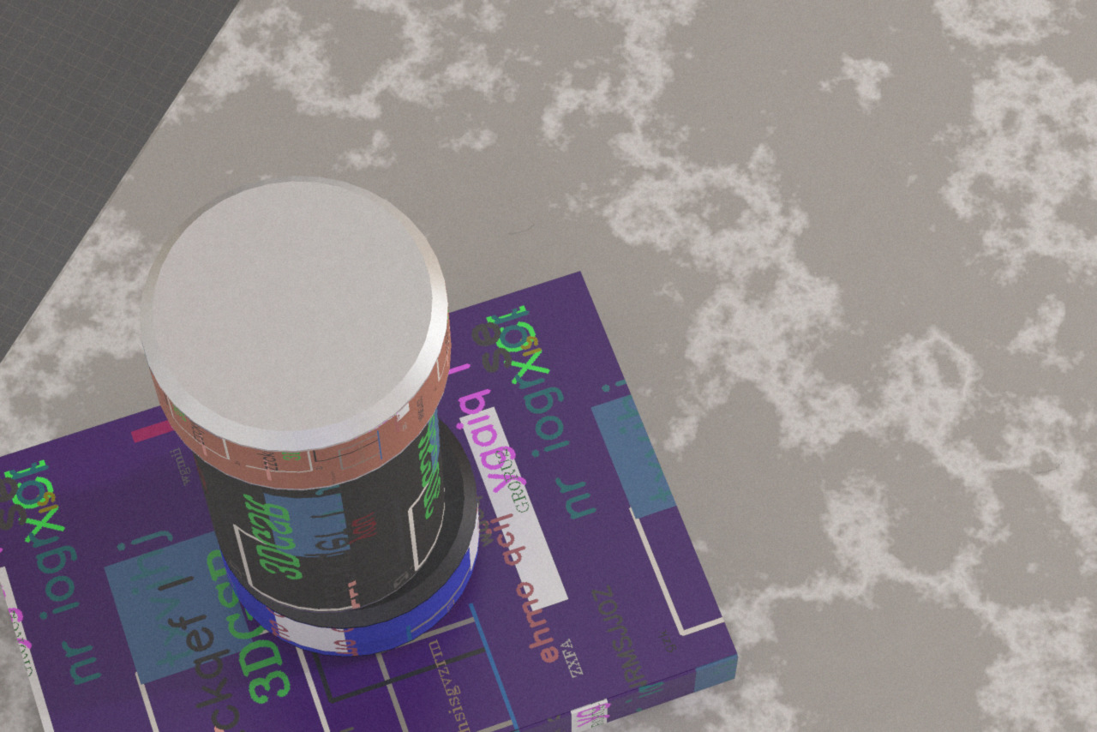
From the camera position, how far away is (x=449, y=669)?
938 millimetres

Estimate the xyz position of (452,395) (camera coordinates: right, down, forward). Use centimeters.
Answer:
(-3.2, 1.0, 98.0)

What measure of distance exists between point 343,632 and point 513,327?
135 mm

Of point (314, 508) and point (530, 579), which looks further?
point (530, 579)

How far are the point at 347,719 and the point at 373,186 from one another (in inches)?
8.26

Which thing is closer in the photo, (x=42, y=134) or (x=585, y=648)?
(x=585, y=648)

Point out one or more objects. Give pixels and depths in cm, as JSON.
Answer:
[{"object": "can", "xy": [296, 332], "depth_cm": 79.0}]

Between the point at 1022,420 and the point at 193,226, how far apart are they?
333 millimetres

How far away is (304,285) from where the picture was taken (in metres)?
0.80

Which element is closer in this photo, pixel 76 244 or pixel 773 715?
pixel 773 715

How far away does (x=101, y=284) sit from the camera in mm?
1023

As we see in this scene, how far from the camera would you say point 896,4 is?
107.3 cm

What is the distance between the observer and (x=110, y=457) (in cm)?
97.0

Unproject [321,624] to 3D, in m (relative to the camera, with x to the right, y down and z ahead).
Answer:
(-0.072, 0.082, 0.911)

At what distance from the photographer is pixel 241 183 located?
1041 millimetres

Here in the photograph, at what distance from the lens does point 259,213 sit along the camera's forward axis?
0.81 meters

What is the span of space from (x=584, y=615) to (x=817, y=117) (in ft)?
0.72

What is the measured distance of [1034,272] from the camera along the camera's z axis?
102.5 cm
